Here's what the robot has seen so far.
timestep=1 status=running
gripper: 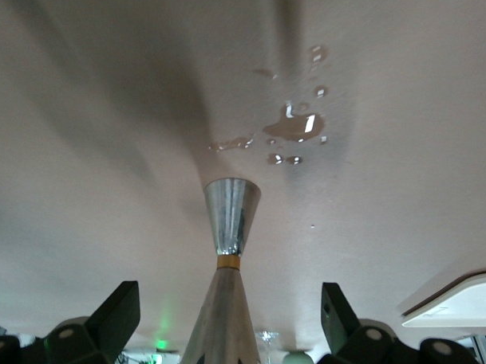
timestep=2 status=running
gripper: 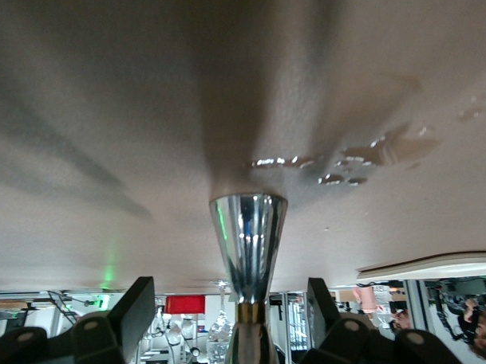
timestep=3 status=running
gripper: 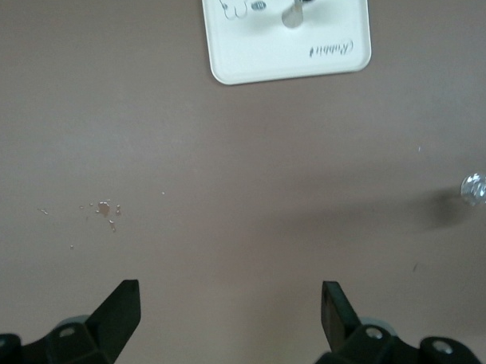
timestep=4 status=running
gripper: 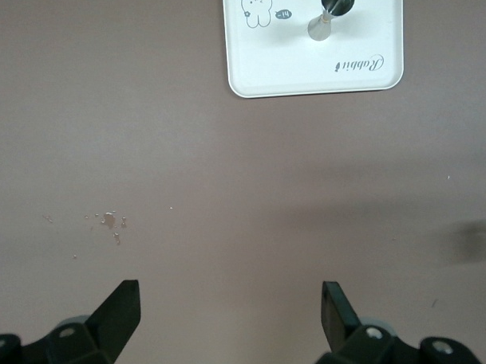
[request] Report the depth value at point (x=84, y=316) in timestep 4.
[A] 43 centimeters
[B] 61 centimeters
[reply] B
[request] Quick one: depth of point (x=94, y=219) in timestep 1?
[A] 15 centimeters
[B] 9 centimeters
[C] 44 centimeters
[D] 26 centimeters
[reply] D
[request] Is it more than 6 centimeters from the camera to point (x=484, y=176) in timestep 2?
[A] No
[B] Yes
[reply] B
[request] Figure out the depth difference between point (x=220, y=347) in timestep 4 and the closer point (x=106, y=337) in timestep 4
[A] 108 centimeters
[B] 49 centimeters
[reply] B
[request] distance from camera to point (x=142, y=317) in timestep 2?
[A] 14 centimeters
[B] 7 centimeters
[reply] A
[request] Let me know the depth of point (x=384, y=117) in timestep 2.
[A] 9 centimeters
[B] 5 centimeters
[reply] A
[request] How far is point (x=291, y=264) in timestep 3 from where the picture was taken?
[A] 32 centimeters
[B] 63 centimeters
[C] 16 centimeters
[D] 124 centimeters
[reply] B
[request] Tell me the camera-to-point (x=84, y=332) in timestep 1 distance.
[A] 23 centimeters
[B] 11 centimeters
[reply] B
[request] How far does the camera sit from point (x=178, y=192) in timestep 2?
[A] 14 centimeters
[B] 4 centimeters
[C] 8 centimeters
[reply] A
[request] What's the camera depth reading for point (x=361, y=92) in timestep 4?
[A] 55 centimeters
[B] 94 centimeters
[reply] A
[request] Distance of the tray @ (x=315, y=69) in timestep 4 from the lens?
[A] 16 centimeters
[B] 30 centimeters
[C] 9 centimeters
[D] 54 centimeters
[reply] D
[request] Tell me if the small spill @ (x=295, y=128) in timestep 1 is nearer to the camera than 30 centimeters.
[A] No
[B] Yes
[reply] B
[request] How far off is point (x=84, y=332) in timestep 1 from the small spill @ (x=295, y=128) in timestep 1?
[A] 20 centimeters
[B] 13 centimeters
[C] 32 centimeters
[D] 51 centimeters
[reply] B
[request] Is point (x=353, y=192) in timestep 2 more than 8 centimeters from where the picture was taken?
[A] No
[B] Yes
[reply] B
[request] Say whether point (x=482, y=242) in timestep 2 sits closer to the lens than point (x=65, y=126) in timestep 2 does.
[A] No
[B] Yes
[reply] A
